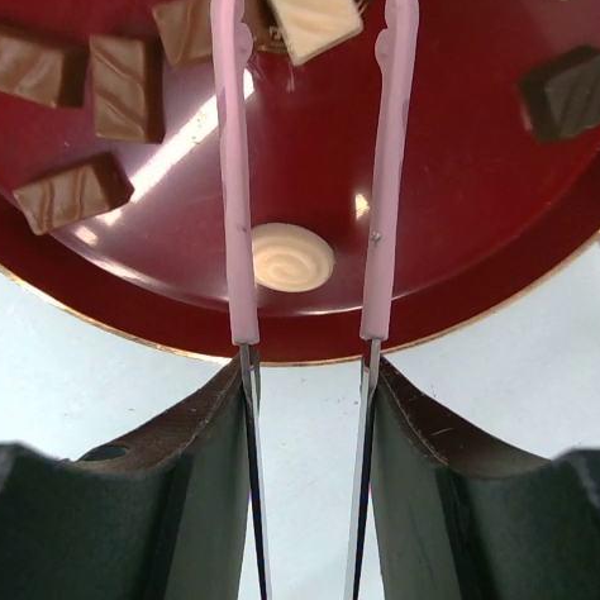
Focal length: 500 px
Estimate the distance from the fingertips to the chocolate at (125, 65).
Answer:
About 11 centimeters.
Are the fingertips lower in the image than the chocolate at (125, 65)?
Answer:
Yes.
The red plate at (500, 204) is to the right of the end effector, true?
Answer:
Yes.
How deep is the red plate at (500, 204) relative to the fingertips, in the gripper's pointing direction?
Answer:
About 8 centimeters.
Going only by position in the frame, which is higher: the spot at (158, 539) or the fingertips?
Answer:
The fingertips.
